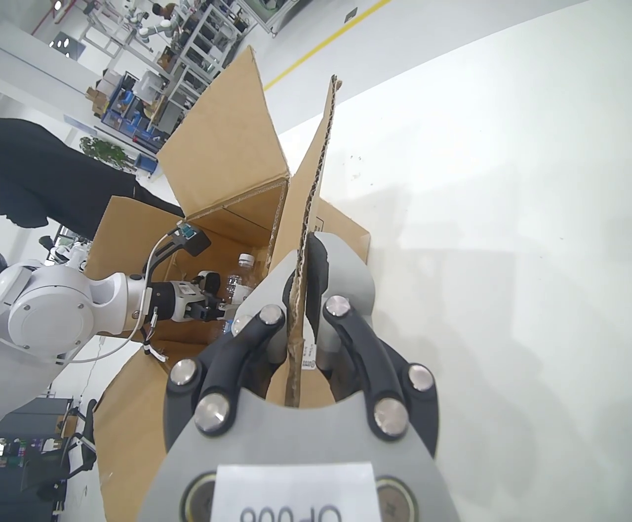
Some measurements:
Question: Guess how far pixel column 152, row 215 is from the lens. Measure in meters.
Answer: I'd say 0.371 meters.

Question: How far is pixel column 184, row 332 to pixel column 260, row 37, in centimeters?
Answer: I get 454.3 centimeters.

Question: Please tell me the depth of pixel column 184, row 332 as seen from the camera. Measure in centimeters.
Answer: 41.9 centimeters.

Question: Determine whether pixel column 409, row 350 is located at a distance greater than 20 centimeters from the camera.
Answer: yes

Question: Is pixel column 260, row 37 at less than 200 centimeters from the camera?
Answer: no

